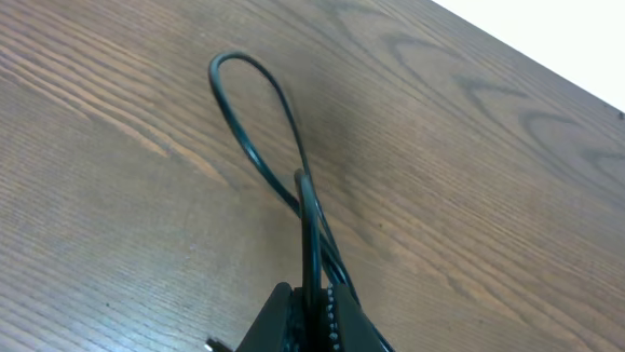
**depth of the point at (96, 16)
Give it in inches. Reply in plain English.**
Approximately 13.5 inches.

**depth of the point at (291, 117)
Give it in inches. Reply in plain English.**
Approximately 14.4 inches.

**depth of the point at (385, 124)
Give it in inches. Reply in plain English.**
Approximately 15.4 inches.

